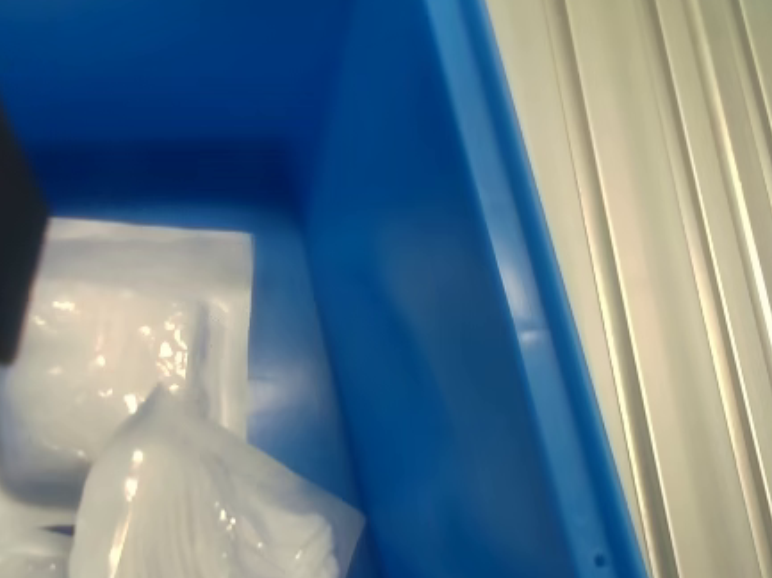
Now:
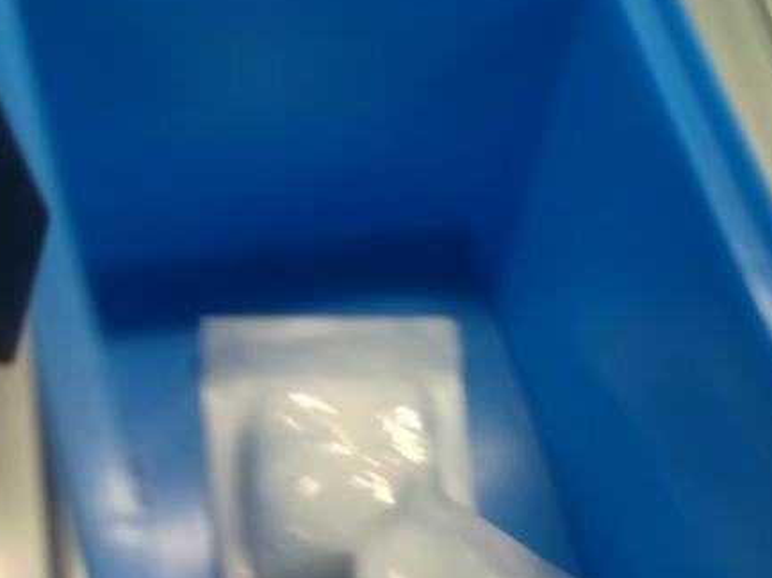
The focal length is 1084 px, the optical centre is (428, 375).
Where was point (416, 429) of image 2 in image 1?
[185, 341]
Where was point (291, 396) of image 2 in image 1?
[53, 301]
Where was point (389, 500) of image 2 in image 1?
[138, 414]
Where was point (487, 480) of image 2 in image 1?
[268, 401]
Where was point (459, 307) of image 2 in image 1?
[264, 223]
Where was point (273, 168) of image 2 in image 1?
[51, 60]
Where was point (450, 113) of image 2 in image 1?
[241, 20]
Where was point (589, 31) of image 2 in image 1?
out of view
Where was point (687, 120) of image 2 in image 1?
[438, 55]
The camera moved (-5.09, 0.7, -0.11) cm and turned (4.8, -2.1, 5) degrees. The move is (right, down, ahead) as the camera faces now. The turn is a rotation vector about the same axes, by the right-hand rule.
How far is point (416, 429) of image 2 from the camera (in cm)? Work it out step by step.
Same point in image 1: (185, 341)
Lens distortion: small
Without the rotation = (185, 341) rotated by (-4.8, 2.1, -5) degrees = (228, 451)
Shift in x = 228 − 416 = -188 px
Pixels from centre = 228 − 428 = -200 px
Depth = (focal length × move right − pixels from centre × move ahead) / shift = (1084 × (-5.09) − (-200) × (-0.11)) / (-188) = (-5517.56 − 22) / (-188) = -5539.56 / (-188) = 29.5 cm
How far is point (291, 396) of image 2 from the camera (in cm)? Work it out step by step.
Same point in image 1: (53, 301)
Lens distortion: small
Without the rotation = (53, 301) rotated by (-4.8, 2.1, -5) degrees = (96, 423)
Shift in x = 96 − 291 = -195 px
Pixels from centre = 96 − 428 = -332 px
Depth = (focal length × move right − pixels from centre × move ahead) / shift = (1084 × (-5.09) − (-332) × (-0.11)) / (-195) = (-5517.56 − 36.52) / (-195) = -5554.08 / (-195) = 28.5 cm
